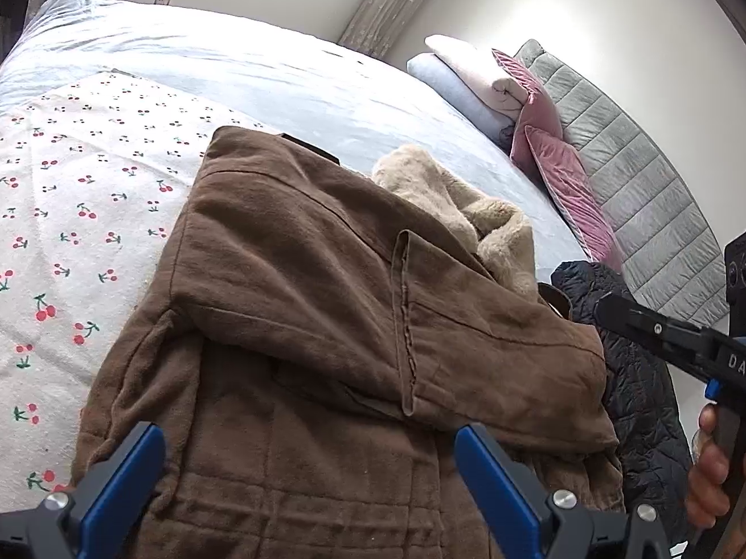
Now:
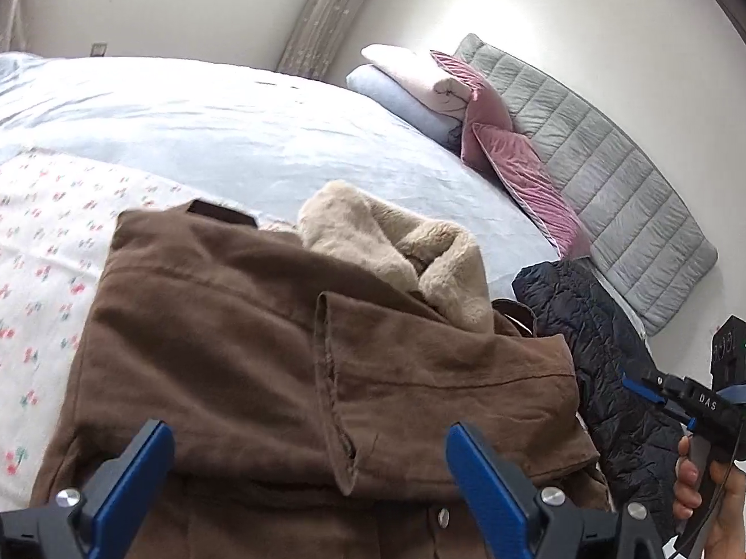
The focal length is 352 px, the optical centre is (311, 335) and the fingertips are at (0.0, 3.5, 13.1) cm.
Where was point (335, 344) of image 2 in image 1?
[410, 277]
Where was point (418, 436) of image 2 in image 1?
[475, 373]
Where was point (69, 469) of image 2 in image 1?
[156, 341]
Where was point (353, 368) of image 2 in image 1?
[425, 300]
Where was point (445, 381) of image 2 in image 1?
[498, 332]
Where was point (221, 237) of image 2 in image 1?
[316, 164]
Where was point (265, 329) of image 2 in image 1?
[355, 249]
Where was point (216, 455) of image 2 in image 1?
[313, 348]
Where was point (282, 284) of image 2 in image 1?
[368, 216]
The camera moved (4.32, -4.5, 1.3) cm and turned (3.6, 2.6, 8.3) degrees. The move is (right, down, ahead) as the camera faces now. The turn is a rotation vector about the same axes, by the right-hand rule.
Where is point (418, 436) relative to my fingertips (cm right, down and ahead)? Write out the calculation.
In image 1: (475, 373)
Lens distortion: too large to triangulate
Estimated depth ≈ 23.2 cm
Right of the camera ≈ 7.5 cm
Down from the camera ≈ 7.1 cm
Offset = (right, down, depth) - fingertips = (7.5, 7.1, 23.2) - (0.0, 3.5, 13.1) = (7.5, 3.6, 10.1) cm
Between the fingers? no
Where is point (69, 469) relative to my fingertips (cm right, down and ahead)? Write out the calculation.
In image 1: (156, 341)
Lens distortion: too large to triangulate
Estimated depth ≈ 13.4 cm
Right of the camera ≈ -12.0 cm
Down from the camera ≈ 6.7 cm
Offset = (right, down, depth) - fingertips = (-12.0, 6.7, 13.4) - (0.0, 3.5, 13.1) = (-12.0, 3.2, 0.3) cm
Between the fingers? no
